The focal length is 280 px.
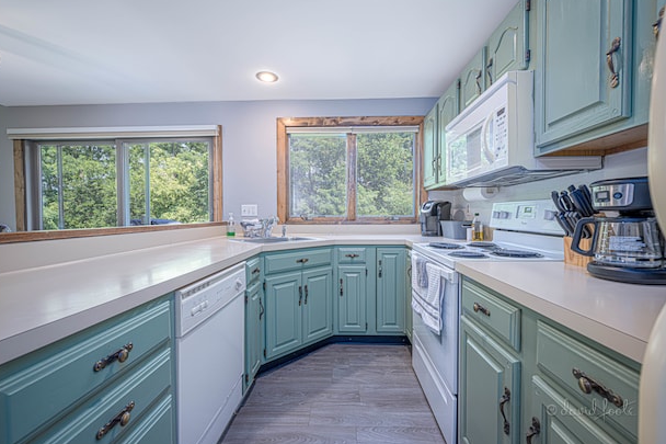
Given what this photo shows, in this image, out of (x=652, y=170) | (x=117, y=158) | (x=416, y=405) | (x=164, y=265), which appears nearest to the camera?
(x=652, y=170)

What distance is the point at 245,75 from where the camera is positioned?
2.31 metres

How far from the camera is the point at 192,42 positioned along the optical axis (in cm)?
188

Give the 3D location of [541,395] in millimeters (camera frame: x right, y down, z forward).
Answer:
(556, 460, 748)

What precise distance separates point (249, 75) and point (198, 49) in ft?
1.39

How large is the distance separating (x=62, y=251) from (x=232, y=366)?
91cm

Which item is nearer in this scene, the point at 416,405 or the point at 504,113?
the point at 504,113

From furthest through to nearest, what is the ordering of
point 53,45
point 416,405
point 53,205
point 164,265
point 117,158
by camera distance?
point 117,158, point 53,205, point 53,45, point 416,405, point 164,265

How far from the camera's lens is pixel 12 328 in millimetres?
522

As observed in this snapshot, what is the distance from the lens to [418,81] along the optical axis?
2.42m

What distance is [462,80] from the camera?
198cm

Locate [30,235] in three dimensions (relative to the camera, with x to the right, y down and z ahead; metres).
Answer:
(-1.19, 0.05, 1.11)

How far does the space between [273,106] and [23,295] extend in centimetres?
249

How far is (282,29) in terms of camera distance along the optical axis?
1730mm

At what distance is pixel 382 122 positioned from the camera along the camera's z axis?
9.14 ft

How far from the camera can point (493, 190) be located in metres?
2.01

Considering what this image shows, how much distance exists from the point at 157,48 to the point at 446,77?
2.22m

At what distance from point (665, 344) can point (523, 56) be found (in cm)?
142

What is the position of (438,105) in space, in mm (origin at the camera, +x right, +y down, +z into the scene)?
(909, -997, 2386)

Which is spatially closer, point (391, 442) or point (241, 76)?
point (391, 442)

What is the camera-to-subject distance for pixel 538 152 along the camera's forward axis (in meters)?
1.24

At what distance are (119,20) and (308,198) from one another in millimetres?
1874
